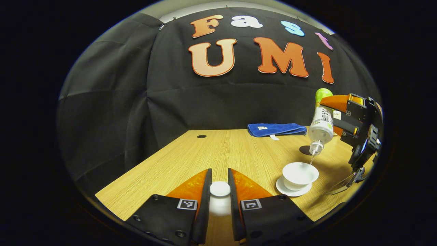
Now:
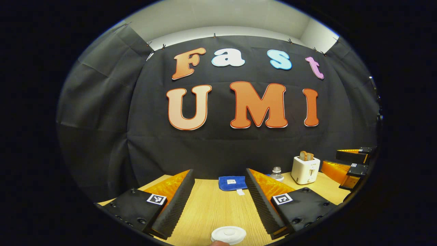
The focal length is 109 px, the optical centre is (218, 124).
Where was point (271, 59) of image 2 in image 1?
[285, 27]
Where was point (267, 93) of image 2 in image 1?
[288, 48]
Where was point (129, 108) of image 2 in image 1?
[147, 67]
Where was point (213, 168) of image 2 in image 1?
[242, 116]
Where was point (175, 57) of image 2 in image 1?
[192, 23]
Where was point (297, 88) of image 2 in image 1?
[312, 50]
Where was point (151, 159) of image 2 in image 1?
[174, 114]
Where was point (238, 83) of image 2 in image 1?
[261, 38]
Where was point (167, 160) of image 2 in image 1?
[193, 112]
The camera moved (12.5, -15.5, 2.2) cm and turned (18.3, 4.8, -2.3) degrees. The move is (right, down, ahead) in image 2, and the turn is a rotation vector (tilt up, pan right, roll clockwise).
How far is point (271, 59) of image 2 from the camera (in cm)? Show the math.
Same point in image 1: (285, 27)
Lens distortion: too large to triangulate
Depth ≈ 61.2 cm
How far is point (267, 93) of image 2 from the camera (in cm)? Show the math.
Same point in image 1: (288, 48)
Lens distortion: too large to triangulate
Depth ≈ 58.2 cm
